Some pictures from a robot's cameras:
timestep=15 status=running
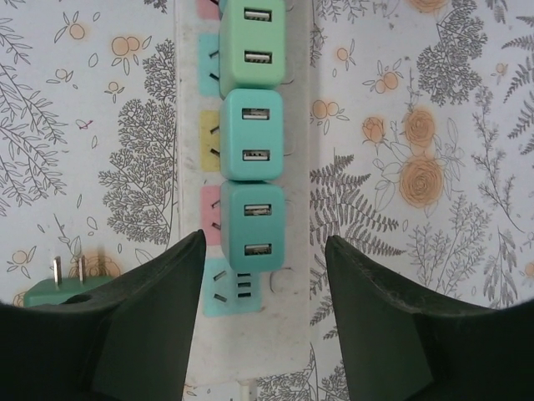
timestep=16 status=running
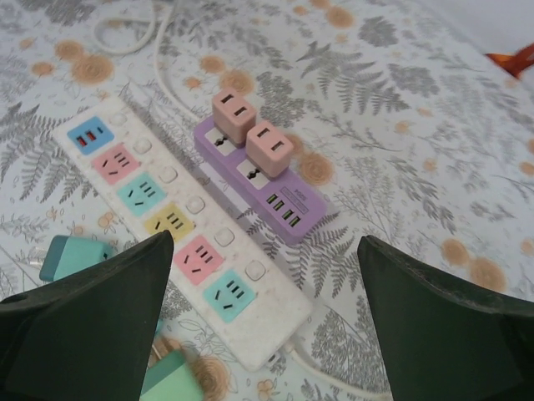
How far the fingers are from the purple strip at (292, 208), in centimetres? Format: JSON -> {"result_cm": 17}
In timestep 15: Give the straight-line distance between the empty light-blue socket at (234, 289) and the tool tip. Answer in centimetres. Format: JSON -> {"result_cm": 6}
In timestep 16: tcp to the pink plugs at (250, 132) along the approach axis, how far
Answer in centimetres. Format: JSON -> {"result_cm": 15}
